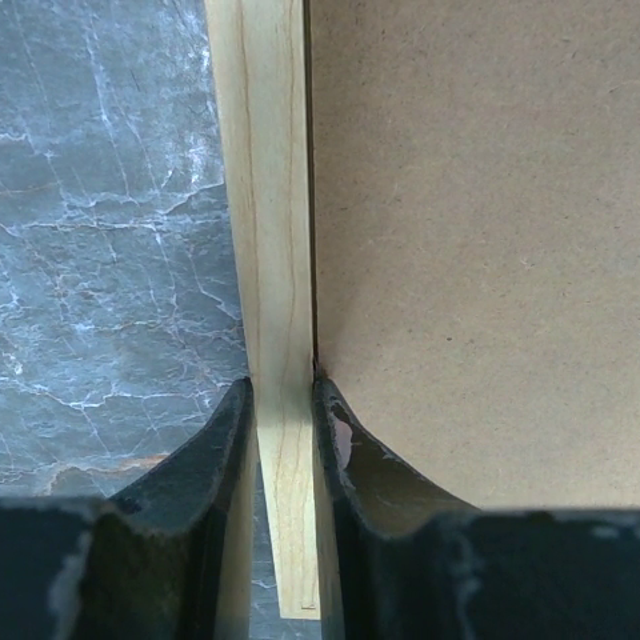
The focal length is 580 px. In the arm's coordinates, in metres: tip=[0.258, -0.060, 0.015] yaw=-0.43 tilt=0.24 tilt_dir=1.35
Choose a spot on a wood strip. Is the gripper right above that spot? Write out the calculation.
Wood strip: at (262, 83)
Spot straight below the gripper: (285, 391)
Gap right in the image ≈ -0.003 m
Gap up in the image ≈ 0.077 m
Image right, in the arm's axes = (cos(yaw), sin(yaw)) = (cos(-0.43), sin(-0.43)) = (0.909, -0.417)
Image up, in the arm's axes = (-sin(yaw), cos(yaw)) = (0.417, 0.909)
Move = gap right × image right + gap up × image up = -0.003 × (0.909, -0.417) + 0.077 × (0.417, 0.909) = (0.029, 0.071) m
Target = tip + move = (0.258, -0.060) + (0.029, 0.071) = (0.287, 0.011) m
Distance to move = √(0.029² + 0.071²) = 0.077 m
Lined up (within 0.02 m)? 0.077 ≥ 0.02, so no
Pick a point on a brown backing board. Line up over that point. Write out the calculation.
Brown backing board: at (584, 152)
Spot straight below the gripper: (285, 391)
Gap right in the image ≈ 0.060 m
Gap up in the image ≈ 0.064 m
Image right, in the arm's axes = (cos(yaw), sin(yaw)) = (cos(-0.43), sin(-0.43)) = (0.909, -0.417)
Image up, in the arm's axes = (-sin(yaw), cos(yaw)) = (0.417, 0.909)
Move = gap right × image right + gap up × image up = 0.060 × (0.909, -0.417) + 0.064 × (0.417, 0.909) = (0.081, 0.033) m
Target = tip + move = (0.258, -0.060) + (0.081, 0.033) = (0.339, -0.027) m
Distance to move = √(0.081² + 0.033²) = 0.087 m
Lined up already (within 0.02 m)? 0.087 ≥ 0.02, so no
